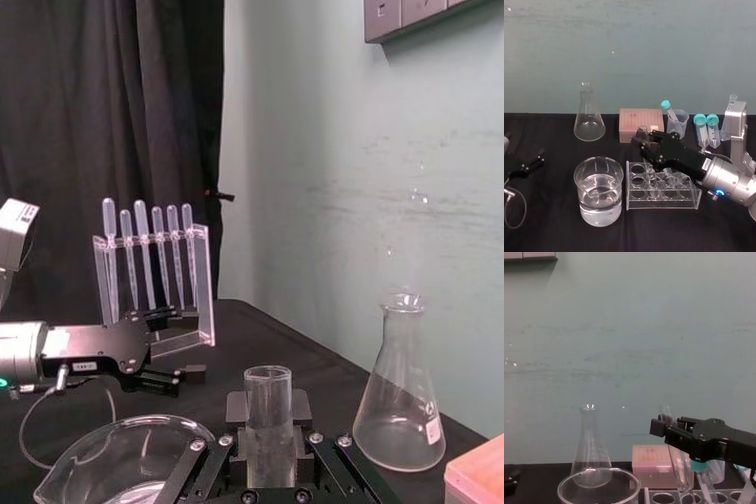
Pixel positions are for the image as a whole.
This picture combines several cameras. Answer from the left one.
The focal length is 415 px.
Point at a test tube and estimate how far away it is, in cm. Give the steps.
Position in the image: (268, 419)
Endpoints: (245, 428), (293, 426)
Span in pixels = sqrt((293 - 245)**2 + (428 - 426)**2) = 48 px
Actual span ~ 1.7 cm
Distance from the camera = focal length * actual span / span in pixels = 415 * 1.7 / 48 = 14.7 cm
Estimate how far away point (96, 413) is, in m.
0.487
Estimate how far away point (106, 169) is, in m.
1.079
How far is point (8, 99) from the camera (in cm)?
103.6
